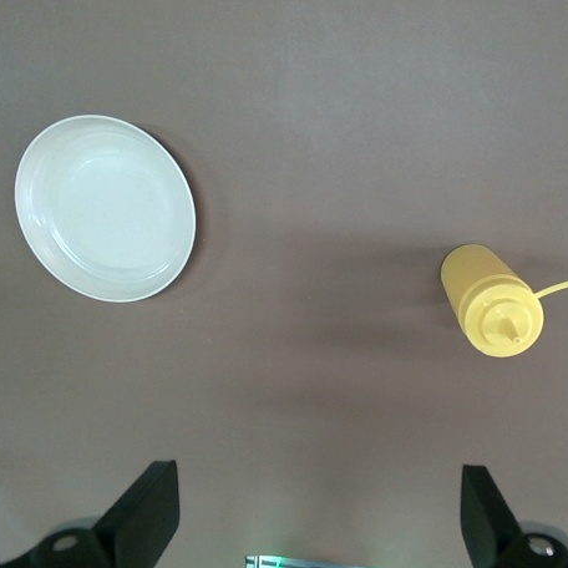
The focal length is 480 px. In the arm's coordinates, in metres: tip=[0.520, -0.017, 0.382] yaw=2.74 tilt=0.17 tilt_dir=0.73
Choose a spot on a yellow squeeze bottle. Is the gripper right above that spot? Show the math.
Yellow squeeze bottle: at (497, 308)
Going straight down, the gripper lands at: (366, 262)
Offset right in the image ≈ 0.106 m
Offset up in the image ≈ -0.003 m
Image right, in the arm's axes = (cos(yaw), sin(yaw)) = (cos(2.74), sin(2.74)) = (-0.920, 0.391)
Image up, in the arm's axes = (-sin(yaw), cos(yaw)) = (-0.391, -0.920)
Move = offset right · image right + offset up · image up = 0.106 · (-0.920, 0.391) + (-0.003) · (-0.391, -0.920) = (-0.096, 0.044) m
New position = tip + move = (0.520, -0.017) + (-0.096, 0.044) = (0.424, 0.027) m
Length of the move = √((-0.096)² + 0.044²) = 0.106 m
Lined up (within 0.02 m)? 0.106 ≥ 0.02, so no
